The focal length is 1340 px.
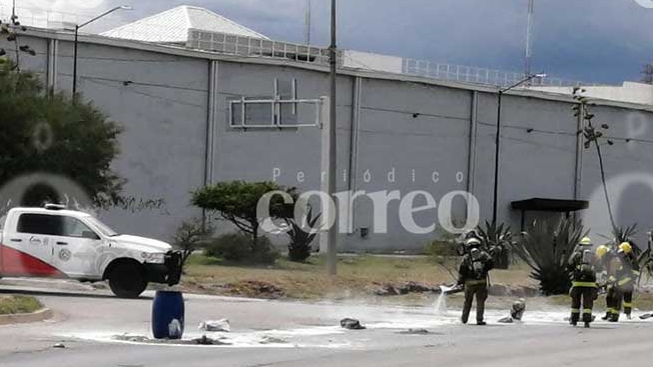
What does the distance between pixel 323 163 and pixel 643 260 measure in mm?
29658

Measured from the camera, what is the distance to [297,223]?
5714cm

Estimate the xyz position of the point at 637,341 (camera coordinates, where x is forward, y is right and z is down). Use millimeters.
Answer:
(22616, 5276, 2685)

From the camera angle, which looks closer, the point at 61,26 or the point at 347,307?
the point at 347,307

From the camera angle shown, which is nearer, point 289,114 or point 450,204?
point 289,114

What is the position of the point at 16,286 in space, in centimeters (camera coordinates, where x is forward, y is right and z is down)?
(3224, -739, 246)

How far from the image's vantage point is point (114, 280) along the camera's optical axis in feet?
95.9

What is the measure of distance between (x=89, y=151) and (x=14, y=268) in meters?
16.6

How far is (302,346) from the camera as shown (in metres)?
20.0

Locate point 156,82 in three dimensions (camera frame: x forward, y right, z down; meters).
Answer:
(64.18, -8.06, -4.81)

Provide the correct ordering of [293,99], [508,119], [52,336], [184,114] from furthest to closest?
1. [508,119]
2. [184,114]
3. [293,99]
4. [52,336]

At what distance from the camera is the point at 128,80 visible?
63153mm

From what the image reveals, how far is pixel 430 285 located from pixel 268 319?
45.4 ft

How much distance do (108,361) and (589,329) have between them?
1157 centimetres

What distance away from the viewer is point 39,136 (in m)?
42.3

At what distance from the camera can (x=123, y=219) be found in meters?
62.8

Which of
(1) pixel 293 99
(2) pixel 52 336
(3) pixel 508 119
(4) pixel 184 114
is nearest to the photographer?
(2) pixel 52 336

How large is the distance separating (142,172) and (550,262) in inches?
1220

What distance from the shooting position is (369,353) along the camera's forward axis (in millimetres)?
19039

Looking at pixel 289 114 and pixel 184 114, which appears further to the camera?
pixel 184 114

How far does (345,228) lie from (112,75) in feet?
47.9

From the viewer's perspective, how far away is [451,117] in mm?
74256

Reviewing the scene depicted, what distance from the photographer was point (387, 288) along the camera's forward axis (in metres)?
36.5
